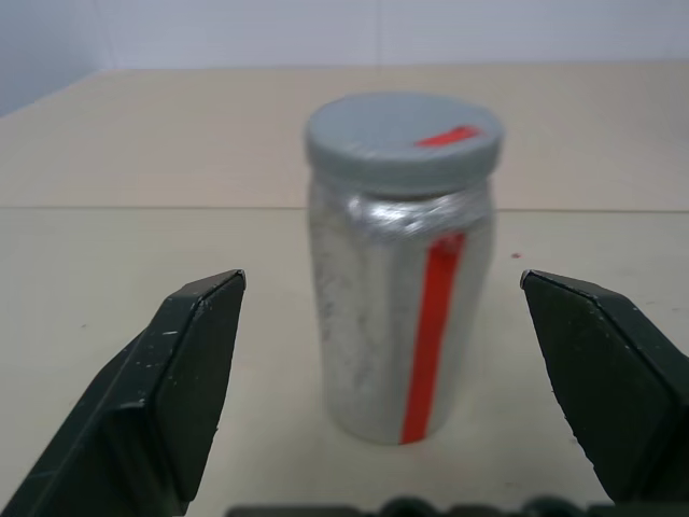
How far does the camera sit from the grey lid located at column 404, row 137 (inches)? A rough figure will do. Say it as you would aloud.
Answer:
Four inches
Work out how far the jar located at column 399, row 313 is from the camera's viewpoint. (Unit: inches) A rough figure will do. Say it as you would aloud.
Answer:
Five inches
From where this photo was taken, how far away is pixel column 202, row 288 (inches)? A rough figure will do. Say it as you would aloud.
Answer:
Three inches
Between the jar located at column 399, row 313 and the grey lid located at column 404, row 137, how far is it (inches)? A rough figure will do. Say it as you would aloud.
Answer:
Two inches
Estimate the true distance between pixel column 393, row 45 and pixel column 343, row 148. (Unit: inches) A rough figure will do. Say it as you would aloud.
Answer:
Twenty-three inches
Which of these is closer to the viewer: pixel column 390, row 271 or pixel column 225, row 301?
Answer:
Pixel column 225, row 301
Range to pixel column 349, row 141 (inches)? A rough figure will do. Say it as you would aloud.
Answer:
Four inches
